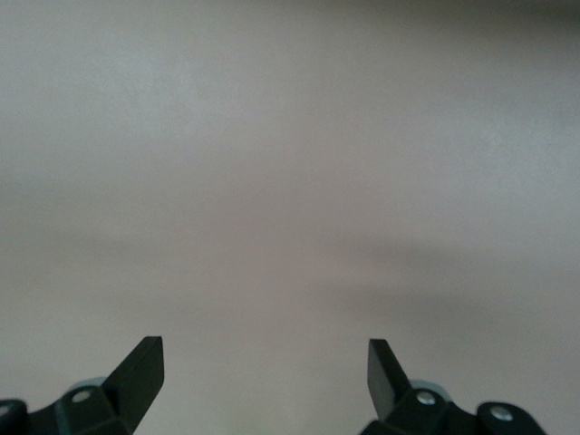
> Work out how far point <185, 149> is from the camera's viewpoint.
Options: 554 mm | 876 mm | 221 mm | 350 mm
554 mm
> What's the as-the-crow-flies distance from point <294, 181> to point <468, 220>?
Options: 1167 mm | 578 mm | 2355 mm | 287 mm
287 mm
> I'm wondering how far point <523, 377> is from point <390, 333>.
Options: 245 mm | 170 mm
245 mm
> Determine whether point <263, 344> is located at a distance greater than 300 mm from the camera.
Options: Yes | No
Yes
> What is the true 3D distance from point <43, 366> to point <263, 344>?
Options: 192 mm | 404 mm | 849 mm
404 mm
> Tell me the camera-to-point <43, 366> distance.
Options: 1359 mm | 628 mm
628 mm
